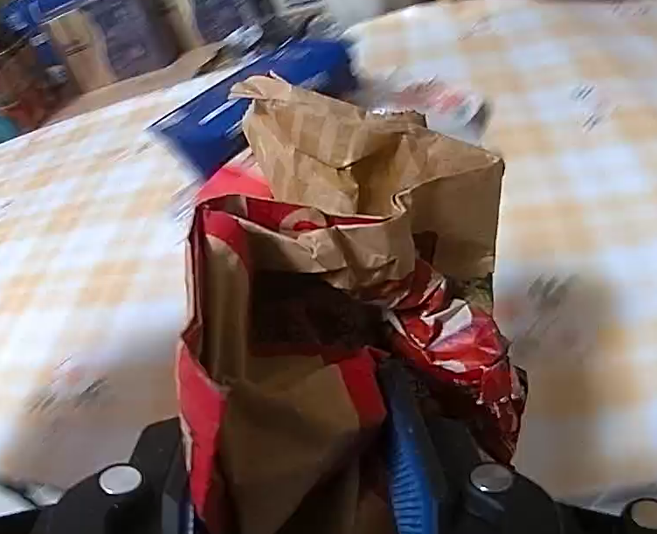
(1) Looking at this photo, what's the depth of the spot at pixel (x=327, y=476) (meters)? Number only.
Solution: 0.092
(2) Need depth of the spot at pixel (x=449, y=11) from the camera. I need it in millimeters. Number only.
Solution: 598
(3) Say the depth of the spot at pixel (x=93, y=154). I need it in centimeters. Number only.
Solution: 59.4
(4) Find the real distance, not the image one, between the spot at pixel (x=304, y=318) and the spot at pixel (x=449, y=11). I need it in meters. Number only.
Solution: 0.600
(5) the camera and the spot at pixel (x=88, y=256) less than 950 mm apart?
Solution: Yes.
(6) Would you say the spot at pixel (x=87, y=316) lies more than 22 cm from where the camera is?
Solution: Yes.
